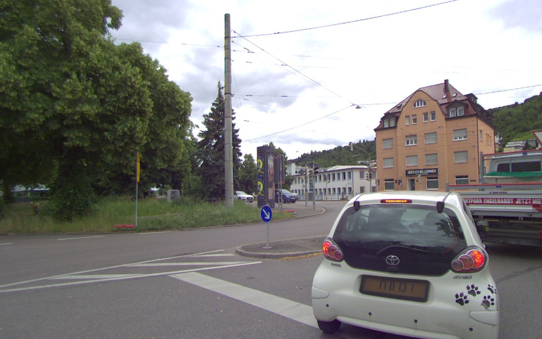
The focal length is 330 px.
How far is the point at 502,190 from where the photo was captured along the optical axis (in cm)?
672

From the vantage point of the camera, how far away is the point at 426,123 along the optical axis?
2017 inches

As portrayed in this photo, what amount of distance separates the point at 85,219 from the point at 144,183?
20.0 metres

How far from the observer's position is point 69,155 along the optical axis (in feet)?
57.4

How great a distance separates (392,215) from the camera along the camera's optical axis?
4.01m

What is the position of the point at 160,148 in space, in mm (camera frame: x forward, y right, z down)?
(19482, -6409, -1122)

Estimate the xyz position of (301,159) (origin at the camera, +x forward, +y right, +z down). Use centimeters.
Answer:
(2888, 270, -85)

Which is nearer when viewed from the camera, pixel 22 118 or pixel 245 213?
pixel 22 118

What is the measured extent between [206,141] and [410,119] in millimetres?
35485

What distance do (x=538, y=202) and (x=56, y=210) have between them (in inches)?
743

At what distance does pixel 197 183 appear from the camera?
31766mm

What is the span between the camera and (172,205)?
92.0ft

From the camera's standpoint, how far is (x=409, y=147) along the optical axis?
52.9 m

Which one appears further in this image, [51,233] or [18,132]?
[18,132]

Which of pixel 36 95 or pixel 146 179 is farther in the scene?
pixel 146 179

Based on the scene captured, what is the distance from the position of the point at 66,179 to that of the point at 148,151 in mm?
4275

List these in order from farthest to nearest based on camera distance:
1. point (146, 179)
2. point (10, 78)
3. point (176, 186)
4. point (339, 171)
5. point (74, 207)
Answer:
point (339, 171) > point (176, 186) > point (146, 179) > point (74, 207) > point (10, 78)

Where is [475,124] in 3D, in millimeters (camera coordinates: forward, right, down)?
(47940, 29941, -6275)

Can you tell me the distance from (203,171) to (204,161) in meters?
1.14

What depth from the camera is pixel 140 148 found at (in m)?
19.1

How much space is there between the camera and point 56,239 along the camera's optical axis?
11461 millimetres

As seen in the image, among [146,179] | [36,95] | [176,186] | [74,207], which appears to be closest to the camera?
[36,95]

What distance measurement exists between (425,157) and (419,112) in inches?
274
